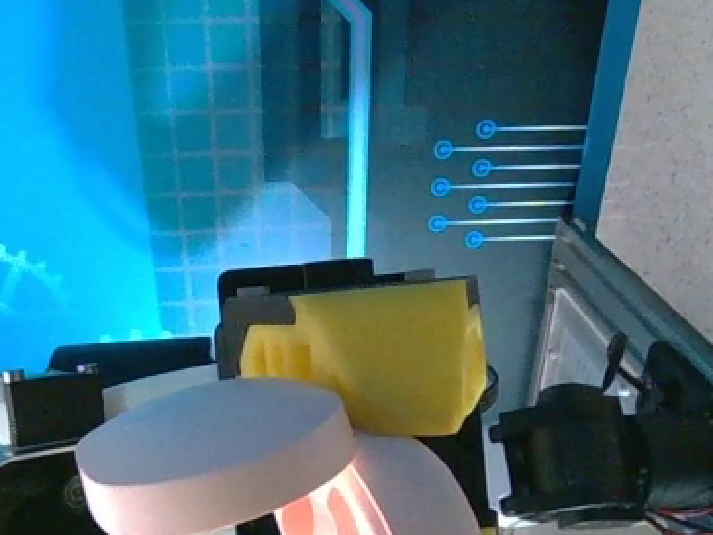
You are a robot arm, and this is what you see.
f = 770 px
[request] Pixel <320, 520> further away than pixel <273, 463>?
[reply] yes
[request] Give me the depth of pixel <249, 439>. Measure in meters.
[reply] 0.103 m
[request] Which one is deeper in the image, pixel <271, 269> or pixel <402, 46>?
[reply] pixel <402, 46>
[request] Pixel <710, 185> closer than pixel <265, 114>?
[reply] yes
